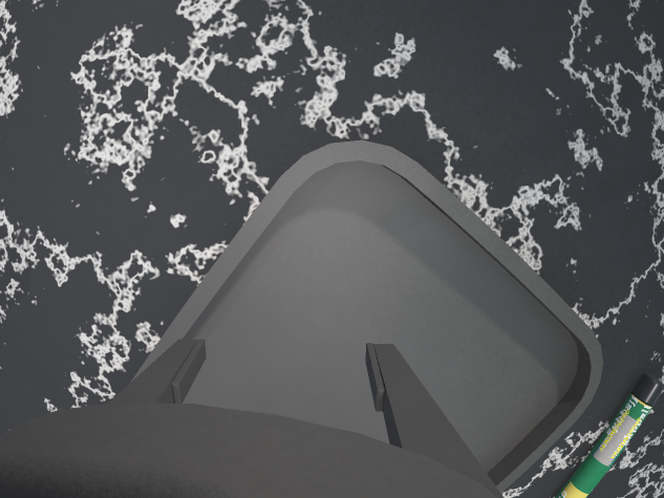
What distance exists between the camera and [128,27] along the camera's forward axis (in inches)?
5.78

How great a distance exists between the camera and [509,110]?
16.2 cm

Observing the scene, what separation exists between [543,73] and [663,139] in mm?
75

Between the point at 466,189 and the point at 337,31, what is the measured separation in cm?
7.8

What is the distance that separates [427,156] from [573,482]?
0.649ft

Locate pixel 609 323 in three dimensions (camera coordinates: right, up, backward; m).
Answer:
(0.137, -0.036, -0.187)

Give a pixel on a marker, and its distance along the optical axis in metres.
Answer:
(613, 439), 0.191 metres

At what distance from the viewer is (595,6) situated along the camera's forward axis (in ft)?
0.499

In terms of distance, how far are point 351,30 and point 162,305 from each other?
0.434ft

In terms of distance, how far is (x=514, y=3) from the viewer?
0.152m

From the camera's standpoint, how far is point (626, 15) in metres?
0.153

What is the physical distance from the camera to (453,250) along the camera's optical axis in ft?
0.561

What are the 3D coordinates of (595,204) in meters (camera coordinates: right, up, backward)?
(0.117, 0.019, -0.173)

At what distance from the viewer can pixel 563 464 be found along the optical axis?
0.207m

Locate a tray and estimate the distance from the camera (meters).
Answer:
[386,288], 0.173 meters

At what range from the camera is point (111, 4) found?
0.144 meters
